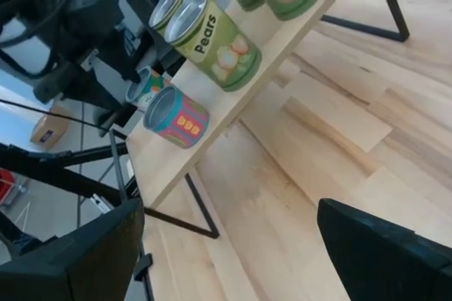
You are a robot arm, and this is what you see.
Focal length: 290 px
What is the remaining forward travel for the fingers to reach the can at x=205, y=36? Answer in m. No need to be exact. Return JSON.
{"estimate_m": 0.23}

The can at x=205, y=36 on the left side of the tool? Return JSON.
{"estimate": true}

